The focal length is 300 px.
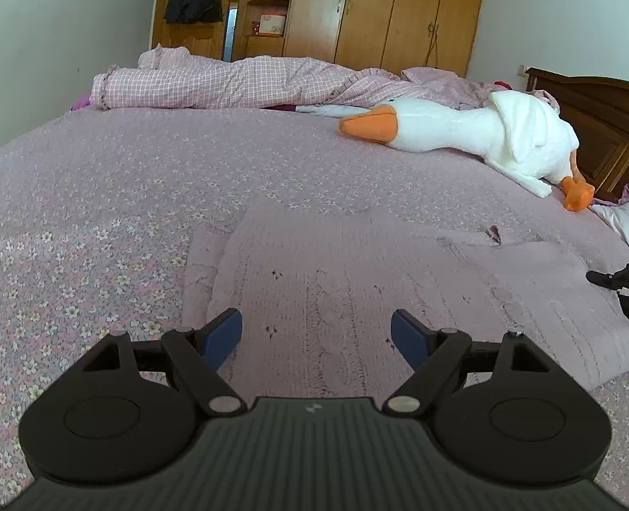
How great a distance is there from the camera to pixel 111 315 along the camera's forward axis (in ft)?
0.57

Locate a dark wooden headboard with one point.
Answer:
(599, 123)

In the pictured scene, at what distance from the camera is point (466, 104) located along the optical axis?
0.95m

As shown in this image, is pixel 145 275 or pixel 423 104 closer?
pixel 145 275

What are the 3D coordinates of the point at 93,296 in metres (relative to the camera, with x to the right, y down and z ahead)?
(-0.164, 0.032, 0.181)

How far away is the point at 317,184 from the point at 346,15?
2.39 meters

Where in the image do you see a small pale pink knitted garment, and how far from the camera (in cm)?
(376,281), 24.8 cm

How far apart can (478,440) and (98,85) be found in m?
0.90

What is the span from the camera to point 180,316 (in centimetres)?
19.0

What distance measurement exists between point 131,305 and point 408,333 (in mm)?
180

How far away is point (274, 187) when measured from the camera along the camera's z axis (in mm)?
369

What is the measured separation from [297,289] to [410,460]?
18.4cm

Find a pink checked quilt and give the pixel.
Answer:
[234, 83]

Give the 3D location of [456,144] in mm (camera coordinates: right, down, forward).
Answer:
(355, -276, 668)

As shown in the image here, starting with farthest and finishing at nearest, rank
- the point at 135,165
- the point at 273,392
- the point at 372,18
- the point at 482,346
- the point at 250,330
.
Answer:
the point at 372,18
the point at 135,165
the point at 250,330
the point at 273,392
the point at 482,346

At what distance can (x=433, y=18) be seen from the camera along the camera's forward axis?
6.181 feet

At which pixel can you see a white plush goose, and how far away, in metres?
(477,131), 0.652 metres

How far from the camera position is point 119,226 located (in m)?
0.25

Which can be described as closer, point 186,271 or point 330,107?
point 186,271

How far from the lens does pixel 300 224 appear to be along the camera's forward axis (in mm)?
296

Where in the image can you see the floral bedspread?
(92,232)

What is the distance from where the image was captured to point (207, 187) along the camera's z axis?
0.34 metres
